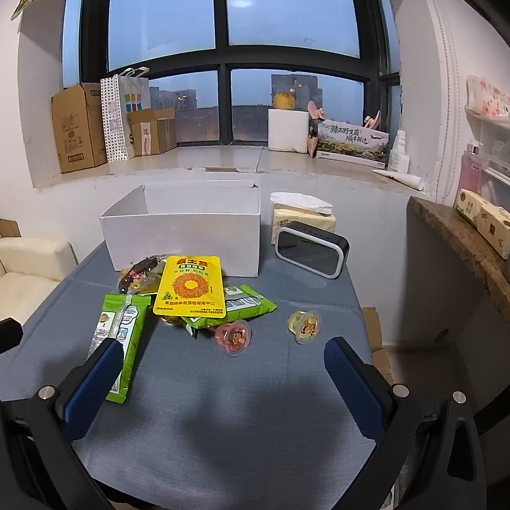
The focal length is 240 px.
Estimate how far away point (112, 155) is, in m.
0.889
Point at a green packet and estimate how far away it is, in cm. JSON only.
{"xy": [123, 313], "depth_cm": 30.5}
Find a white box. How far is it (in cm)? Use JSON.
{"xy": [181, 217], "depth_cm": 37.2}
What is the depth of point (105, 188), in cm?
70.6
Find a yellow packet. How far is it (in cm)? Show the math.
Location: (191, 286)
Endpoints: (159, 286), (222, 286)
Size in the image = 222 - 159 = 63 px
Actual size ≈ 8.6 cm
Depth = focal length · actual size / size in the image = 240 · 8.6 / 63 = 32.8 cm
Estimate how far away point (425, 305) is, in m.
0.714
